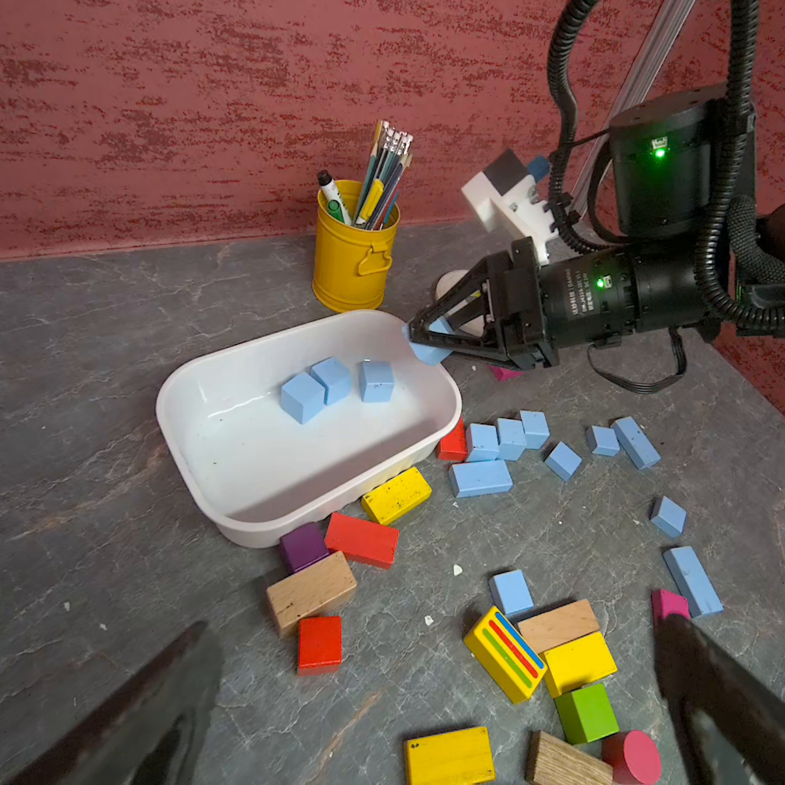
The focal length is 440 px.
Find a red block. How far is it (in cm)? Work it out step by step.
Pixel: (367, 541)
Edge pixels: (326, 532), (396, 550)
Size in the image = sqrt((396 - 326)^2 + (550 - 532)^2) = 72 px
True size ≈ 6.0 cm
Distance = focal length * true size / size in the image = 440 * 6.0 / 72 = 36.7 cm
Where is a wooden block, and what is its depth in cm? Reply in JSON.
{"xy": [306, 595], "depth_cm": 32.3}
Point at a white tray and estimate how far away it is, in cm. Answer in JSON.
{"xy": [271, 472], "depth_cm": 40.1}
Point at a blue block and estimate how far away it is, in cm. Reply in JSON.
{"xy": [685, 568], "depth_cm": 44.5}
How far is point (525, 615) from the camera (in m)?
0.385
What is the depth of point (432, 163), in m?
0.672
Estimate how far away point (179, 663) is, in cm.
8.1
